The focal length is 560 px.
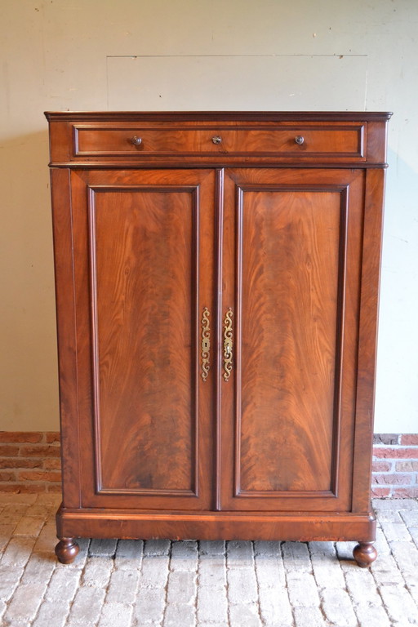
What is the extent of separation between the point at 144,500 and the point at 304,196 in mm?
1314

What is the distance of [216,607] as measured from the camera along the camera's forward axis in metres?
2.00

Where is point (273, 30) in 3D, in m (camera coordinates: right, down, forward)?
(0.29, -1.26, 2.49)

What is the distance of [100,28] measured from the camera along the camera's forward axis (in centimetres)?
250

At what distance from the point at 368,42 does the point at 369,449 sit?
1773 mm

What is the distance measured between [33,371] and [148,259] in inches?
41.7

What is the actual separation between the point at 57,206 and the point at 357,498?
1.58m

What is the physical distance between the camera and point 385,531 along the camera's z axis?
2494mm

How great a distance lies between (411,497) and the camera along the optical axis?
9.16 feet

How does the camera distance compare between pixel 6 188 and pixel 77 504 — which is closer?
pixel 77 504

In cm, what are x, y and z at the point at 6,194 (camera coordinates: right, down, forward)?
(-95, -56, 262)

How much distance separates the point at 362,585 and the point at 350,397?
72 centimetres

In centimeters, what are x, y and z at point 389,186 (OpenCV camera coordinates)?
(84, -59, 259)

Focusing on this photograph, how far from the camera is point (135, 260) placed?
2062 mm

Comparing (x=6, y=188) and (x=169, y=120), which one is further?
(x=6, y=188)

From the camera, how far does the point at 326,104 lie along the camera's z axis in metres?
2.54

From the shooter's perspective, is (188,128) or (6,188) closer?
(188,128)

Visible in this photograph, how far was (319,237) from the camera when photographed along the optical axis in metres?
2.03

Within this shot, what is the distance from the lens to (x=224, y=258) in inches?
80.5

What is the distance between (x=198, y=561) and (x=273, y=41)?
2.26 metres

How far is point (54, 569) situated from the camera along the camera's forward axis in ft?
7.28
